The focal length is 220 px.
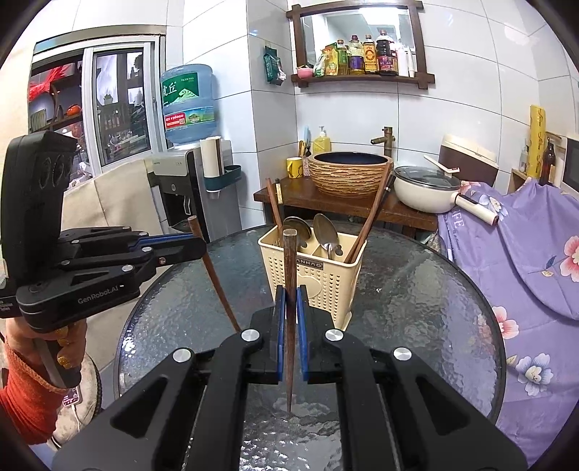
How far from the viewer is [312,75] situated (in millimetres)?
967

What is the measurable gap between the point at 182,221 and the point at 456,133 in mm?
1523

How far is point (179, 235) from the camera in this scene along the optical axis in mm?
153

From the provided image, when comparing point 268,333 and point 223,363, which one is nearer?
point 223,363

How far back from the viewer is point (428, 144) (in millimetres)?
919

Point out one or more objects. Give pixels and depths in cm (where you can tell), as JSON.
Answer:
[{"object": "water dispenser", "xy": [188, 174]}, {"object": "cream perforated utensil basket", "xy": [325, 279], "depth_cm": 28.5}, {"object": "upright wooden chopstick", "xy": [216, 286]}, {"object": "round textured-glass table", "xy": [415, 308]}]

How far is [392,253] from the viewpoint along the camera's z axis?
532 millimetres

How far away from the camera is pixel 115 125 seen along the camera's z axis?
80.8cm

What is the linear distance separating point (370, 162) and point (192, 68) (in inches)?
38.19

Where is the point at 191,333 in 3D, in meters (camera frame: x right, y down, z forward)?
(-0.180, 0.184, 0.353)

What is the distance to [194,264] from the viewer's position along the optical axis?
1.800 ft

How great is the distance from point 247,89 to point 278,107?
0.23 m

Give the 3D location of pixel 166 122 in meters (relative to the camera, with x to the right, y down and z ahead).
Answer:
(-0.573, -0.519, 0.833)

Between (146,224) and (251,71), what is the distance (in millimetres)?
942

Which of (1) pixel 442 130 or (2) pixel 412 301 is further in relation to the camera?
(1) pixel 442 130

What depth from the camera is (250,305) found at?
0.42 meters

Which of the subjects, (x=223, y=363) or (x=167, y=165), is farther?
(x=167, y=165)

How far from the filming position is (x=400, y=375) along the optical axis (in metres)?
0.05
